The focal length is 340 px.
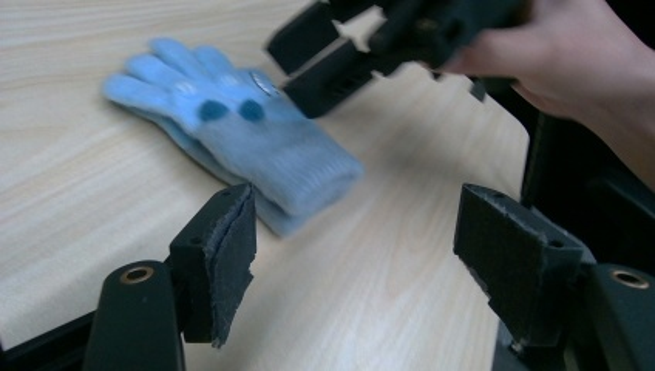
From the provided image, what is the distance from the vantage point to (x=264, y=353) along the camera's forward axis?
13.4 cm

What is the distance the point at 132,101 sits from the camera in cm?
16.4

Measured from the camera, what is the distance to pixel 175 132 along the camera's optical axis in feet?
0.543

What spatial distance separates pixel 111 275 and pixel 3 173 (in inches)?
4.22

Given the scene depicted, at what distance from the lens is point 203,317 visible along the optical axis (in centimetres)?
7.1

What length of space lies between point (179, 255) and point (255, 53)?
0.215 meters

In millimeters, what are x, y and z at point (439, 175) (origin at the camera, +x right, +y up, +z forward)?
(89, 8, 268)

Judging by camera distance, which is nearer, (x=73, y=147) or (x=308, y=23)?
(x=73, y=147)

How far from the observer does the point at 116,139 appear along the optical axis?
0.158 m

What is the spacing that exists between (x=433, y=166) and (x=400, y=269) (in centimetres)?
11.1

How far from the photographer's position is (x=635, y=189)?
12.92 inches

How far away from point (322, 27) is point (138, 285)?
0.164 meters

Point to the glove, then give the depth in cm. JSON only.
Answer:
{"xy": [240, 139], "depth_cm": 16.2}

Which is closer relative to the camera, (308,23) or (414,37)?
(414,37)

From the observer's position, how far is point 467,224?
94mm

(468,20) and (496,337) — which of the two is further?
(496,337)

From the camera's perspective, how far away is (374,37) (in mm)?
137

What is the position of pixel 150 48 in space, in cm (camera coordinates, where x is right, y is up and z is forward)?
(-10.6, 8.2, 20.0)
